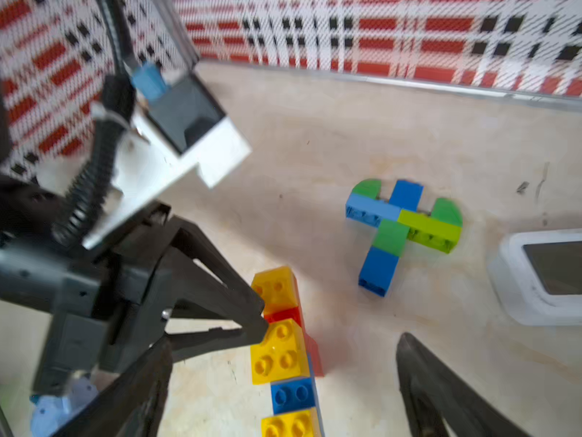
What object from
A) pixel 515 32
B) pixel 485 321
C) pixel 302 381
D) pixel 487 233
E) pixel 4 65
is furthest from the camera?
pixel 4 65

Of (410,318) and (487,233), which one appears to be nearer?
(410,318)

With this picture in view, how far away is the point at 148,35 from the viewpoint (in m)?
0.61

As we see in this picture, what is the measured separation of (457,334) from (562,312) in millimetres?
81

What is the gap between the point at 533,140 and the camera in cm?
35.0

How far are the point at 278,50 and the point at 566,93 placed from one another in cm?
53.6

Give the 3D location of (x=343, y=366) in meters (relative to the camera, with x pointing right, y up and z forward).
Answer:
(0.055, -0.146, 0.264)

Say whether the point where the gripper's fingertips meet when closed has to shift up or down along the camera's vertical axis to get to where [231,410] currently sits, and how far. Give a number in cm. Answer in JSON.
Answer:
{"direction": "down", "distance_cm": 14.4}

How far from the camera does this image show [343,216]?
1.149 feet

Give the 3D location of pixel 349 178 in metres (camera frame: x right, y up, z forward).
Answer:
(0.089, 0.058, 0.380)

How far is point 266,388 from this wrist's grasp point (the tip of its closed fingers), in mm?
214

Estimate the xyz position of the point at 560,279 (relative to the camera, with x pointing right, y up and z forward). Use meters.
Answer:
(0.234, -0.049, 0.225)

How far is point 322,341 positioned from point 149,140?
0.26m

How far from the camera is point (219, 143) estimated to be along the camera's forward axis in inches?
4.57

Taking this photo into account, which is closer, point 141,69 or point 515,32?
point 141,69

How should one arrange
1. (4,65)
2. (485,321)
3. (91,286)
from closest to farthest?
(91,286), (485,321), (4,65)

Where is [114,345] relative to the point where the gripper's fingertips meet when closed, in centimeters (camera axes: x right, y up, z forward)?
(-8.5, -1.1, 2.4)

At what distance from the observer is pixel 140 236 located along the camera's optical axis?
0.420ft

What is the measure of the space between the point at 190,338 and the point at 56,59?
2.206 feet

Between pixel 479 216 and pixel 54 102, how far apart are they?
2.663 feet

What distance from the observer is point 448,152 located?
368 millimetres

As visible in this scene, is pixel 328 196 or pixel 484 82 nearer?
pixel 328 196

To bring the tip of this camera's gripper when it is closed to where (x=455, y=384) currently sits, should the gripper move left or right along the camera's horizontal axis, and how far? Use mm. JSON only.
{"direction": "right", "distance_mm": 52}

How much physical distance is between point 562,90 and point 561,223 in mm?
249

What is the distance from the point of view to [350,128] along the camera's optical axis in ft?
1.41

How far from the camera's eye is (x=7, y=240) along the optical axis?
106 mm

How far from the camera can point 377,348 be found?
10.51 inches
